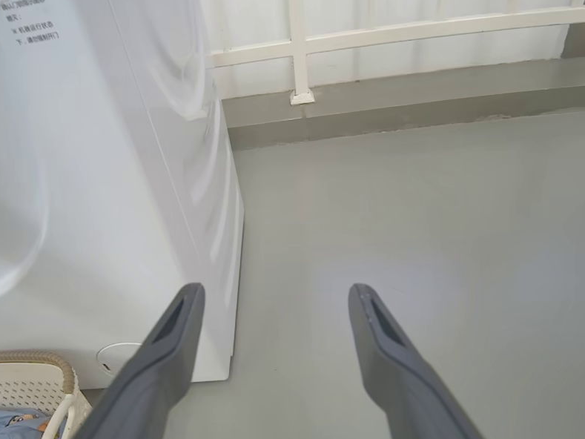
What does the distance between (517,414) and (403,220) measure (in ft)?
1.238

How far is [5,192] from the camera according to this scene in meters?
0.293

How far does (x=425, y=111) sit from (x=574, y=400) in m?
0.768

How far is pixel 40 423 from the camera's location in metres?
0.421

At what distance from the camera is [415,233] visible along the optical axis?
0.700 metres

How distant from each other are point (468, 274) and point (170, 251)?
1.608 ft

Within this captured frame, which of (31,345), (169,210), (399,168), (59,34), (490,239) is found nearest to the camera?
(59,34)

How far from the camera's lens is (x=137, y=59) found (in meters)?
0.280

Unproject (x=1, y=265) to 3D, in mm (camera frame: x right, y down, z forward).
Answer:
(-295, 47, 344)

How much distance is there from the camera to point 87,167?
0.872ft

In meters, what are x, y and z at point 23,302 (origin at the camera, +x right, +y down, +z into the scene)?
(-0.283, 0.087, 0.357)

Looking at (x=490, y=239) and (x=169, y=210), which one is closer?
(x=169, y=210)

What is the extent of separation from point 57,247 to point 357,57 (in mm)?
1071

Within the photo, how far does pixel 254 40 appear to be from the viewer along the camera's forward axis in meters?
1.022

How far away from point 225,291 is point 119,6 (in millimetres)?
363

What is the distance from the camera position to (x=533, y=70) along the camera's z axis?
1.102m

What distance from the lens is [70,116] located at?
0.791ft

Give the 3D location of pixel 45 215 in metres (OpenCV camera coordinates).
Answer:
(-0.210, -0.004, 0.295)

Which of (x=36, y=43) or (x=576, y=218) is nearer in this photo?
(x=36, y=43)

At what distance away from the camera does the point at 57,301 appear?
1.173 feet

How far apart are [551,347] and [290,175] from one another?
61.0cm

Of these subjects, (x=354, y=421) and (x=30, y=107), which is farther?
(x=354, y=421)

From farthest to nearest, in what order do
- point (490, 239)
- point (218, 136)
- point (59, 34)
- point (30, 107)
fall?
point (490, 239), point (218, 136), point (30, 107), point (59, 34)
